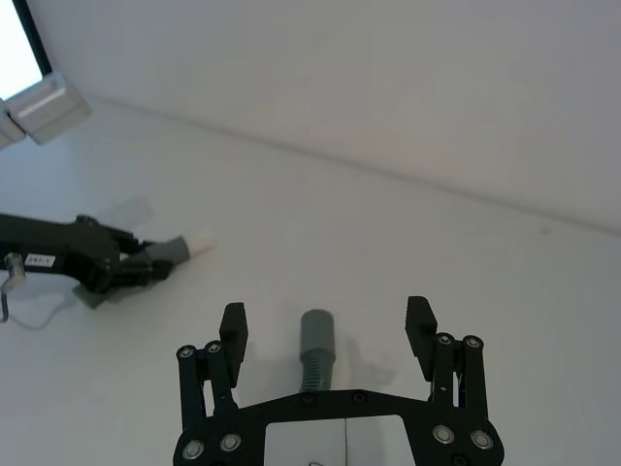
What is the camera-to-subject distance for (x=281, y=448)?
99mm

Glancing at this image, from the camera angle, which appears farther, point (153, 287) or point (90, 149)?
point (90, 149)

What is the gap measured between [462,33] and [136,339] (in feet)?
1.453

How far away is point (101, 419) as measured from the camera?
0.901 feet

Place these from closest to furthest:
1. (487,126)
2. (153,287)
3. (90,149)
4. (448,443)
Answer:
(448,443), (153,287), (487,126), (90,149)

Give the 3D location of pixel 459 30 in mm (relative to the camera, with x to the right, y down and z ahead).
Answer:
(157, -217, 404)

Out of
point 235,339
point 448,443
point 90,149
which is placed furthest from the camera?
point 90,149

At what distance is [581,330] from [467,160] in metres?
0.237

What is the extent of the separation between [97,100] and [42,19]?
13.8cm

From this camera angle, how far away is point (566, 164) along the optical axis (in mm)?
449

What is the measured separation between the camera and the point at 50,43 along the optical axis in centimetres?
63.6

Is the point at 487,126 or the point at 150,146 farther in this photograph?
the point at 150,146

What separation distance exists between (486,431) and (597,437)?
0.265 meters

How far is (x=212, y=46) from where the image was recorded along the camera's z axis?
1.719 ft

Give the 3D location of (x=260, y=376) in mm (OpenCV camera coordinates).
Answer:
(-42, 116, 308)

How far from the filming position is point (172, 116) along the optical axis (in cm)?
63.1

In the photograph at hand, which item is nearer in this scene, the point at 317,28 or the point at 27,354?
the point at 27,354

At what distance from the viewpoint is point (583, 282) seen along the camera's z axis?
39.8cm

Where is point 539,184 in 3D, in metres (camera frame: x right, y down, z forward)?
(0.284, -0.061, 0.475)

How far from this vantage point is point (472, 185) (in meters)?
0.503

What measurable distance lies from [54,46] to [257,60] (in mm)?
387

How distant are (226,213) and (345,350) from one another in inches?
8.60

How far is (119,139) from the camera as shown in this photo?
56.7cm
